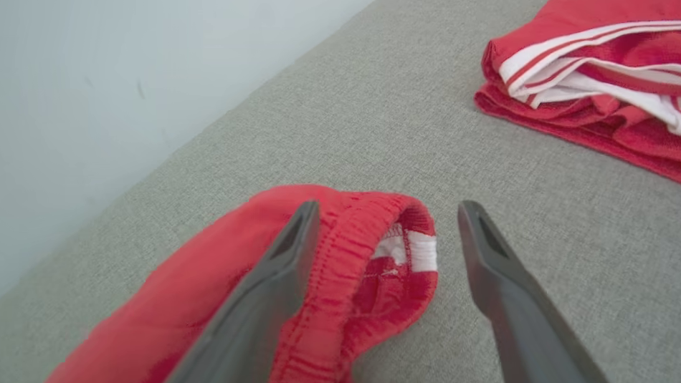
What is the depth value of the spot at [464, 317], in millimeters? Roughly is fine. approximately 147 millimetres
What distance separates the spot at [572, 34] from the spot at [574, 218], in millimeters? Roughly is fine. approximately 118 millimetres
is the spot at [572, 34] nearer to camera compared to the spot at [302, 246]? no
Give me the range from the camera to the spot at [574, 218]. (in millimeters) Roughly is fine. approximately 160 millimetres
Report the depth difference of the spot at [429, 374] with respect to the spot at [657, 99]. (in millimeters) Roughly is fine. approximately -27 millimetres
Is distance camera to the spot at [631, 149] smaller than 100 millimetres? no
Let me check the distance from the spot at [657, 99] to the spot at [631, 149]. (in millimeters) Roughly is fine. approximately 31 millimetres
